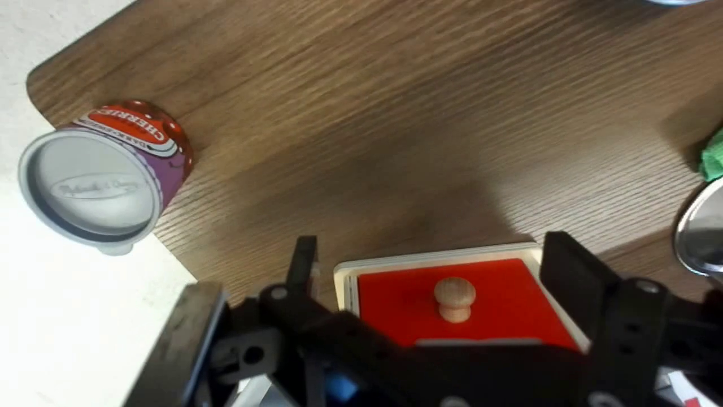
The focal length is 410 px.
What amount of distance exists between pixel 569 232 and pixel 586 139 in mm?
69

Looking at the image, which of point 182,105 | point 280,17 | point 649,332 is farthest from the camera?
point 182,105

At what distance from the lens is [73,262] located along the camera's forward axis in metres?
1.176

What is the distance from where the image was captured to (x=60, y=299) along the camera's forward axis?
1236 millimetres

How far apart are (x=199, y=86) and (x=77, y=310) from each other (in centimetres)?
133.4

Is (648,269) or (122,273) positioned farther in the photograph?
(122,273)

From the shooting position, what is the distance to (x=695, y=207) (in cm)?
27.7

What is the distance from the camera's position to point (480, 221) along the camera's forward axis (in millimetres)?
287

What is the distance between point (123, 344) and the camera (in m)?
1.325

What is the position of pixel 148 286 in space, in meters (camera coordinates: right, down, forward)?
(-0.633, 0.239, 1.220)

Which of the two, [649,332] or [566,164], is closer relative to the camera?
[649,332]

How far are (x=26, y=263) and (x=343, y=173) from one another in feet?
4.326

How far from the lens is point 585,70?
238 mm

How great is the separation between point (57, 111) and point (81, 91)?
0.021 meters

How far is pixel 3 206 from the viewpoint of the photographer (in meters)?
1.087

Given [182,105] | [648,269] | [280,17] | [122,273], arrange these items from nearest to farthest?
[280,17], [182,105], [648,269], [122,273]

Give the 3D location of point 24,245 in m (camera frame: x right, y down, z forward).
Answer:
(-0.936, 0.110, 1.145)

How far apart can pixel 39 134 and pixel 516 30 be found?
1.166 metres

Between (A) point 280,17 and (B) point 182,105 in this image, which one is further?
(B) point 182,105

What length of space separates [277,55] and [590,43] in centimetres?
17.5

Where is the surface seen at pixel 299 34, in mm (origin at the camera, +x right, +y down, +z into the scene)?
(-35, -93, 227)

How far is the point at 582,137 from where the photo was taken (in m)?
0.258

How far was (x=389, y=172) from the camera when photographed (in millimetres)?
268
